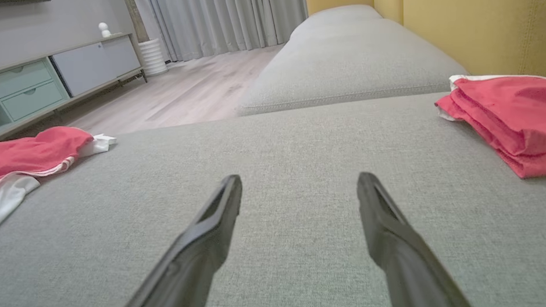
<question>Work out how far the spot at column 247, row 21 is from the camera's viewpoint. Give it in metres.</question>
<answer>Roughly 3.617 metres from the viewpoint.</answer>
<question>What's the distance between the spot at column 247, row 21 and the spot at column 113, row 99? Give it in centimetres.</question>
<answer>It comes to 185.2 centimetres.</answer>
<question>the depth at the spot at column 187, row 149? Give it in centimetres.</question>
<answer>Looks like 39.3 centimetres.</answer>
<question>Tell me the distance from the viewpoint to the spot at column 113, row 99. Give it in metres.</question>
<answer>Approximately 2.709 metres.</answer>
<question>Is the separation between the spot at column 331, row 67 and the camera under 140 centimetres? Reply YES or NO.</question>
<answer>YES.</answer>
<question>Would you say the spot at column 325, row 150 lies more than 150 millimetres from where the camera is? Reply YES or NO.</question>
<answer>YES.</answer>
